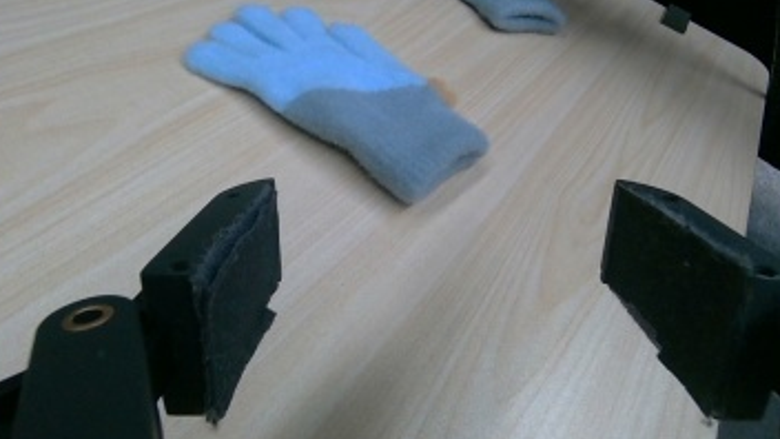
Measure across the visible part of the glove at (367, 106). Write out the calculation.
Actual span ≈ 13.2 cm
Edges: (229, 21), (467, 167)
Span in the image = √((467 − 229)² + (167 − 21)²) = 279 px
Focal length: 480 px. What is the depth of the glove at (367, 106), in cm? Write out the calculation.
Distance from the camera = focal length × actual span / span in the image = 480 × 13.2 / 279 = 22.7 cm
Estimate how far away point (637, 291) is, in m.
0.088
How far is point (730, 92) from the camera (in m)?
0.335
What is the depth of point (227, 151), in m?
0.184
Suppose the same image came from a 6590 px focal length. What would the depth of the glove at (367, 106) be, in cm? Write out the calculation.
Distance from the camera = focal length × actual span / span in the image = 6590 × 13.2 / 279 = 311.8 cm
